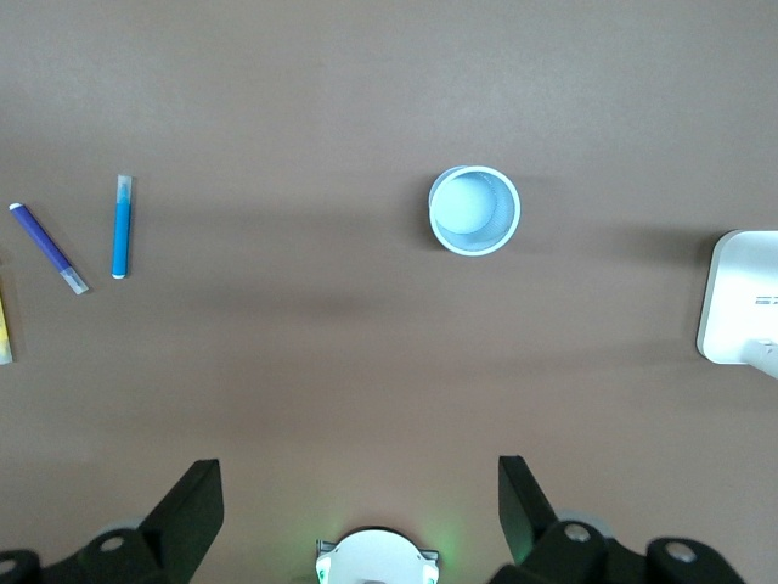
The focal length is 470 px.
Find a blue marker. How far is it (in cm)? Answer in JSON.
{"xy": [123, 228], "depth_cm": 57.7}
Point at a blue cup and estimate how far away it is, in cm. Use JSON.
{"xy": [474, 208], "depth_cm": 55.5}
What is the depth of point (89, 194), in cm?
57.9
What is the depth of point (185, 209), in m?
0.579
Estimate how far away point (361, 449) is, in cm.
66.9
